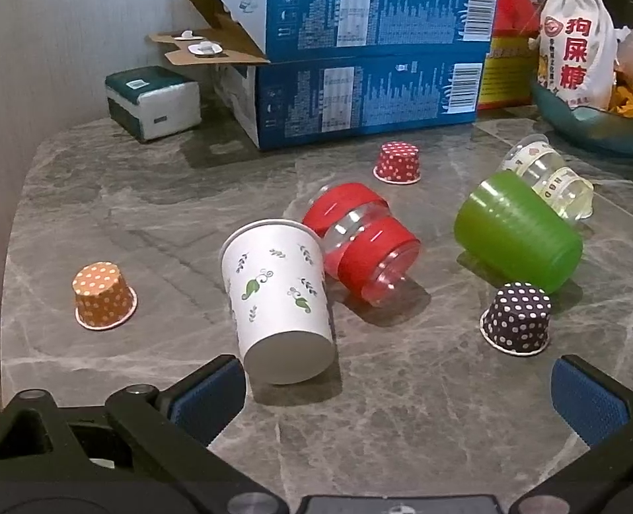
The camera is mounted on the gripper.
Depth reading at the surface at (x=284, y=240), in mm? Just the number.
294
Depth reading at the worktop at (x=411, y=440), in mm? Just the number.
253
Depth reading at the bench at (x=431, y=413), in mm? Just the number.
266
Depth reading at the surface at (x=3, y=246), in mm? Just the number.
684
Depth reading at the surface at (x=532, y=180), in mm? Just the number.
403
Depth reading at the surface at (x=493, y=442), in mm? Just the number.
247
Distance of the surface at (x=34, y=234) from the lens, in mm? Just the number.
418
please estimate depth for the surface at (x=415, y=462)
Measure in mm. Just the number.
241
